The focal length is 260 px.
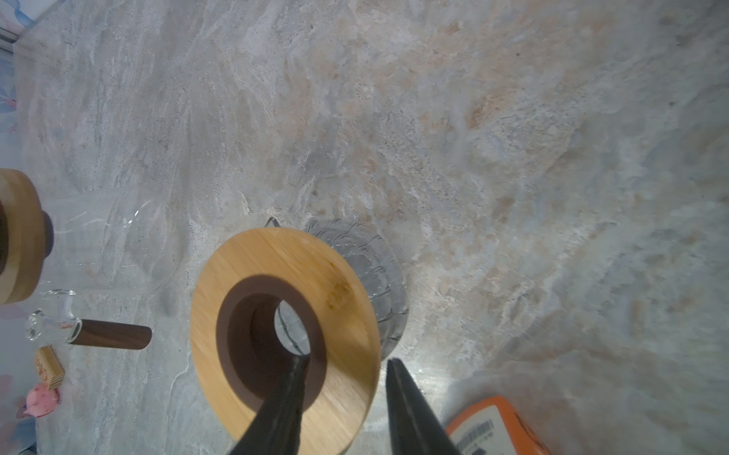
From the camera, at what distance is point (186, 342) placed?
0.295 metres

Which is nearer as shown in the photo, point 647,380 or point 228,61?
point 647,380

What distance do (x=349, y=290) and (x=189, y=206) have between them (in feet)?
0.863

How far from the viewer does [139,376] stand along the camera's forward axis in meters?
0.331

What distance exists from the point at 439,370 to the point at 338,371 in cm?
12.3

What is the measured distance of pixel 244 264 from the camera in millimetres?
118

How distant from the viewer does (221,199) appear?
0.270m

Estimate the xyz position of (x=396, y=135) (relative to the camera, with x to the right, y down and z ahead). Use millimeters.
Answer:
(40, -67, 199)

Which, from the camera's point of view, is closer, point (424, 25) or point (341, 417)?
point (341, 417)

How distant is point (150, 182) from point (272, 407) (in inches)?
13.59

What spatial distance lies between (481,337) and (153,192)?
1.229ft

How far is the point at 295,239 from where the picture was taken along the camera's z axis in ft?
0.356

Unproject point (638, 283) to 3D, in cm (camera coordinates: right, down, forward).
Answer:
(16.9, 3.0, 14.7)

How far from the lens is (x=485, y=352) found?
177mm

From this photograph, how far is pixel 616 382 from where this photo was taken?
15.1 cm

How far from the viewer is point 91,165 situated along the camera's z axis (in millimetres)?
367

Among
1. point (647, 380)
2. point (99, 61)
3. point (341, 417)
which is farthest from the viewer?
point (99, 61)
